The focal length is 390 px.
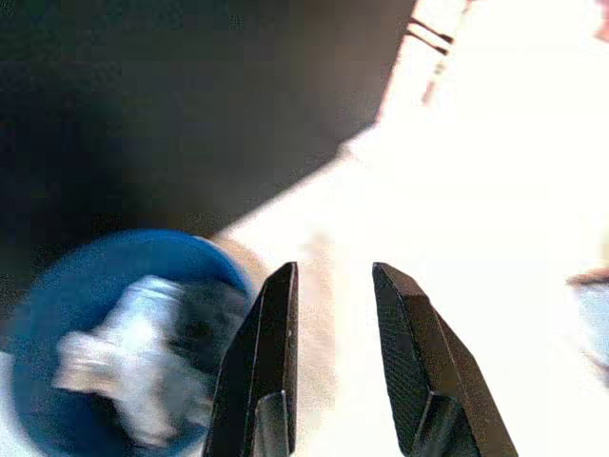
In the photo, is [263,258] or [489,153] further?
[489,153]

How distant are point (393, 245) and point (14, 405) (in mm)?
687

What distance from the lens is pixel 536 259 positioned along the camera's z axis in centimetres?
87.7

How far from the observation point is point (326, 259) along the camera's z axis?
0.828 meters

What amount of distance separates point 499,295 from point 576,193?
0.389m

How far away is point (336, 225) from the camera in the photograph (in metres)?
0.869

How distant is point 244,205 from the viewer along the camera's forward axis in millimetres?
799

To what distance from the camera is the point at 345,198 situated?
35.59 inches

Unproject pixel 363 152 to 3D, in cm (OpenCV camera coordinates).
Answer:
(14.5, -17.4, 97.2)

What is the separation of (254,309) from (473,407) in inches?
1.84

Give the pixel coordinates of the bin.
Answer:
(87, 276)

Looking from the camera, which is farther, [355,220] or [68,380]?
[355,220]

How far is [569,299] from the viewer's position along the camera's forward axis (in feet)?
2.753

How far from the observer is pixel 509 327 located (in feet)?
2.611

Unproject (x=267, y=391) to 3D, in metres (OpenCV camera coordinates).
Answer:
(-0.006, 0.030, 0.068)

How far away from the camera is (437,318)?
0.085 metres

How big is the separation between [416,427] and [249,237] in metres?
0.770

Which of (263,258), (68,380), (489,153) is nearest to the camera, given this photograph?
(68,380)
